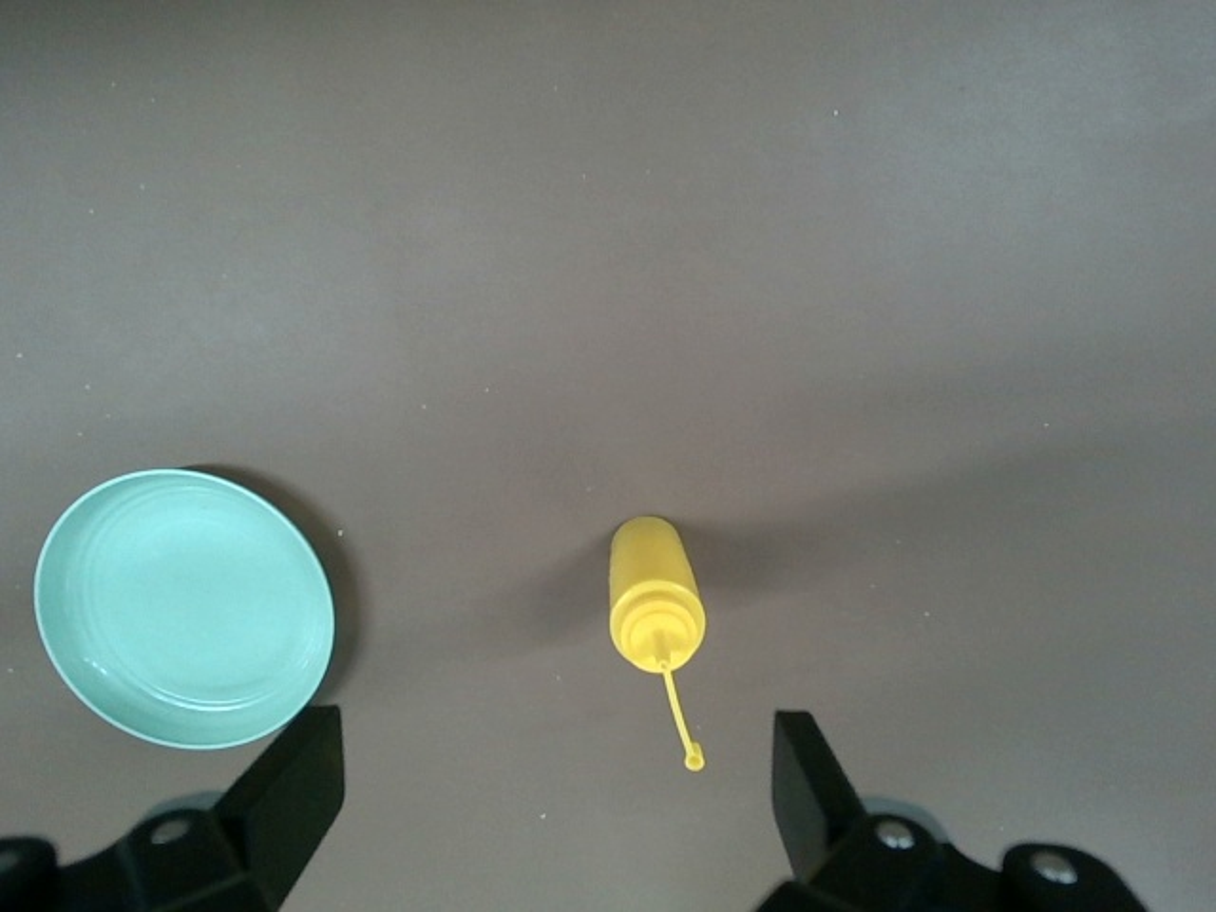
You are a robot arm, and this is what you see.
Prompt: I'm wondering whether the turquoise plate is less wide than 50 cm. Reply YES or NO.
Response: YES

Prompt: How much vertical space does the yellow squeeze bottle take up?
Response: 16.5 cm

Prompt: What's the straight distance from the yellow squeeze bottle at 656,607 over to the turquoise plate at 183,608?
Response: 35.5 cm

